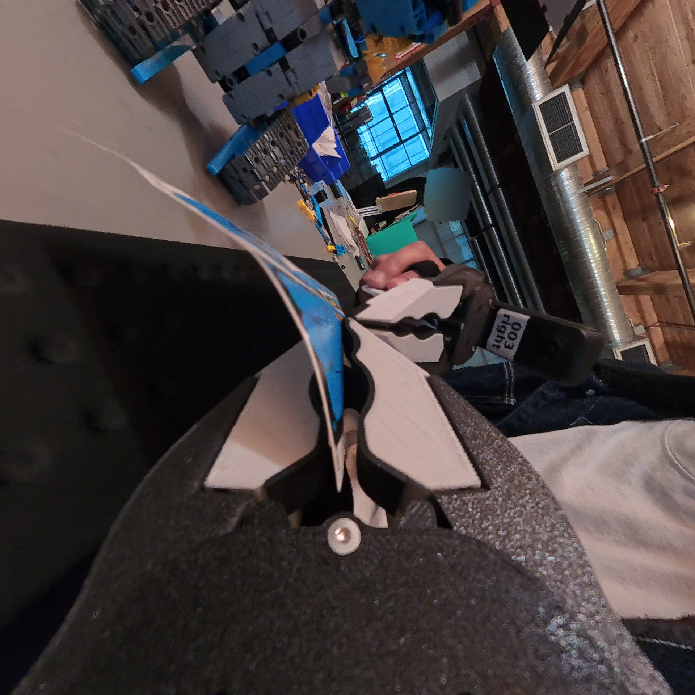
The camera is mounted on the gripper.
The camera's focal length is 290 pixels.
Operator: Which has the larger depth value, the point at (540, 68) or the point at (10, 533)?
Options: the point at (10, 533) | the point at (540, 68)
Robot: the point at (540, 68)
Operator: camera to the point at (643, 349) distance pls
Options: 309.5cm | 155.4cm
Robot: 309.5cm
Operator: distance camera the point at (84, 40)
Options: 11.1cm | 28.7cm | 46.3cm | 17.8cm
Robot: 17.8cm
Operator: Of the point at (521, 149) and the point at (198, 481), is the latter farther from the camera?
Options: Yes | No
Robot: No
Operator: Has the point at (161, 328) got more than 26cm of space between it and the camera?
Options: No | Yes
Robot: No
